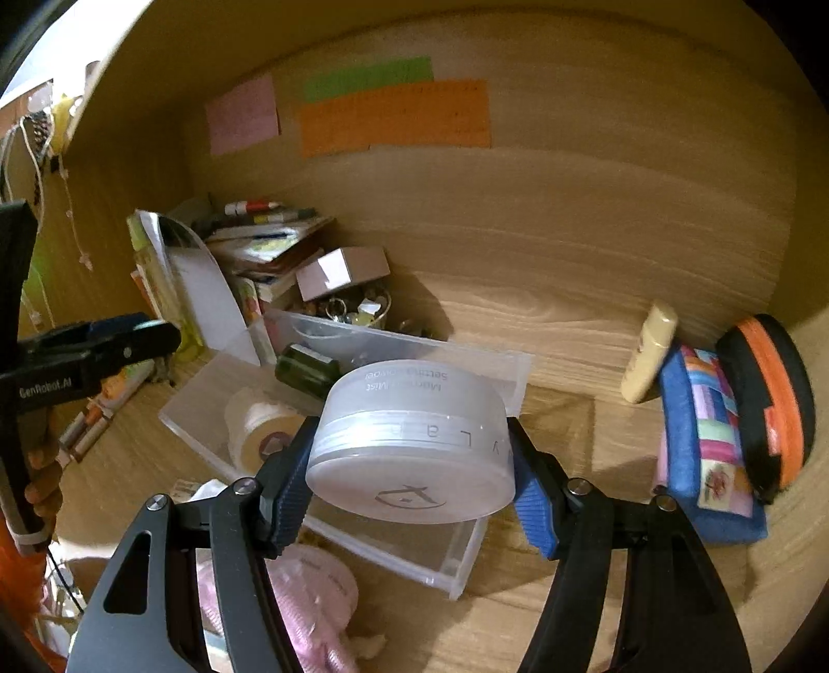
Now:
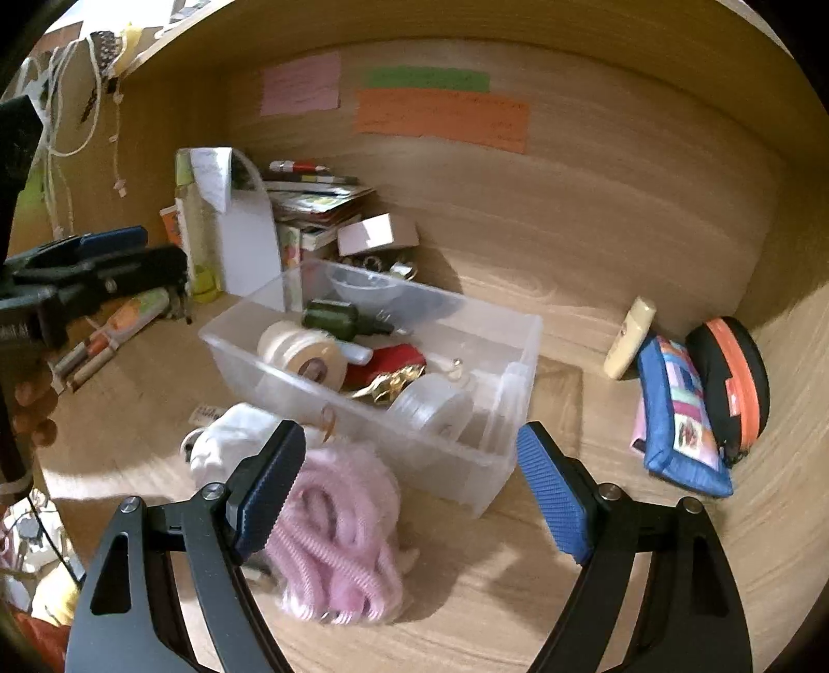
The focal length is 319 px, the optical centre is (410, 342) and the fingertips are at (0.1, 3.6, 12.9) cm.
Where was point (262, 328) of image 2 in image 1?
[227, 398]
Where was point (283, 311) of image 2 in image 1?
[258, 365]
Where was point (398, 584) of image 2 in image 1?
out of view
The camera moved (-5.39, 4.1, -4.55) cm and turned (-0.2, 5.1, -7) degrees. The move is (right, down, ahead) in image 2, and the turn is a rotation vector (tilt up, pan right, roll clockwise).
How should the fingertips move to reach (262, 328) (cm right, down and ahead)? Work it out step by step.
In image 1: (227, 398)
Lens distortion: too large to triangulate
Estimated depth ≈ 29.7 cm
Right of the camera ≈ -14.9 cm
Down from the camera ≈ -1.4 cm
From the fingertips = (right, down, depth) − fingertips = (-14.9, -1.4, 29.7) − (0.1, 3.6, 12.9) = (-15.0, -5.0, 16.8) cm
Between the fingers? no
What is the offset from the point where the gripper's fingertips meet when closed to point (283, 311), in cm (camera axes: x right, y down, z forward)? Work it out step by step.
In image 1: (258, 365)
Lens distortion: too large to triangulate
Estimated depth ≈ 32.4 cm
Right of the camera ≈ -13.7 cm
Down from the camera ≈ -3.4 cm
From the fingertips = (right, down, depth) − fingertips = (-13.7, -3.4, 32.4) − (0.1, 3.6, 12.9) = (-13.8, -7.0, 19.5) cm
Between the fingers? no
